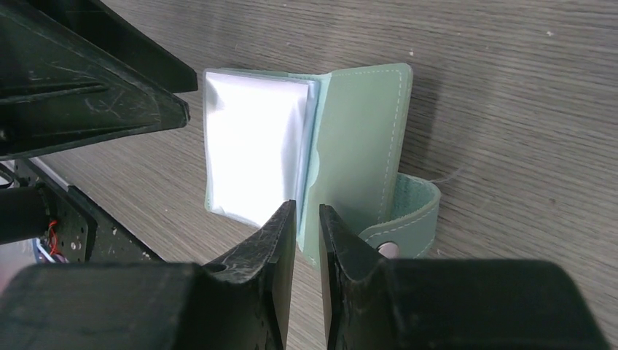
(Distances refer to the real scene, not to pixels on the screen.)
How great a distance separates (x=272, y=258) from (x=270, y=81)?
0.127 meters

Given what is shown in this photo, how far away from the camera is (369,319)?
0.155 ft

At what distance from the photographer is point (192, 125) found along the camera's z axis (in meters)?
0.248

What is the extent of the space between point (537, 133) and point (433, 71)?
5.3 cm

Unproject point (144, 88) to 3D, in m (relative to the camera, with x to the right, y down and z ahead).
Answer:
(-0.075, -0.040, 0.142)

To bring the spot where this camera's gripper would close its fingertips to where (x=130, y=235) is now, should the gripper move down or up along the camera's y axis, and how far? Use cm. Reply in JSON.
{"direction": "down", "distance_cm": 4.2}

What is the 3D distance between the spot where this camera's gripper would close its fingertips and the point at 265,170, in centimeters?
5.0

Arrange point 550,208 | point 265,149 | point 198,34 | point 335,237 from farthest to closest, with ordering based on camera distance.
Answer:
point 198,34 > point 265,149 > point 550,208 > point 335,237

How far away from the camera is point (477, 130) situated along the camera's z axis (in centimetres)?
14.6

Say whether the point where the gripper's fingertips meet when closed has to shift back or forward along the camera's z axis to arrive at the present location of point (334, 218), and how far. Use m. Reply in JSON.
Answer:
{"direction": "back", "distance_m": 0.028}

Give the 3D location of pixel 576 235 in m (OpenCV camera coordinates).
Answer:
(0.112, 0.025, 0.131)

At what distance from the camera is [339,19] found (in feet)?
0.579

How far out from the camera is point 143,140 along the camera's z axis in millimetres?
283

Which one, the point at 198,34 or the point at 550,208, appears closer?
the point at 550,208

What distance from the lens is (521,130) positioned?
138mm

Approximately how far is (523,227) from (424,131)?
62 millimetres

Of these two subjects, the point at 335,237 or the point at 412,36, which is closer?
the point at 335,237

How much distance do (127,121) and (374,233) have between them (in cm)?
12.4

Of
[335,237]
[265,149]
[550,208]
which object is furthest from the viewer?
[265,149]

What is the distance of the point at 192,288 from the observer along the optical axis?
0.119 feet

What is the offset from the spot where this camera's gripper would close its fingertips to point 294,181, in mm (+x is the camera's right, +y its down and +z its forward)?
(-7, -14, 31)

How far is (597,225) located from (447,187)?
58 mm

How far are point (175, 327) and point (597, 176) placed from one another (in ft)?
0.527

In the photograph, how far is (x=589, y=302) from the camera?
0.131 metres

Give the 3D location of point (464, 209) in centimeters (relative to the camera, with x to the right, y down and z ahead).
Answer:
(7.5, 1.6, 15.2)

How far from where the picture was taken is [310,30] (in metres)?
0.187
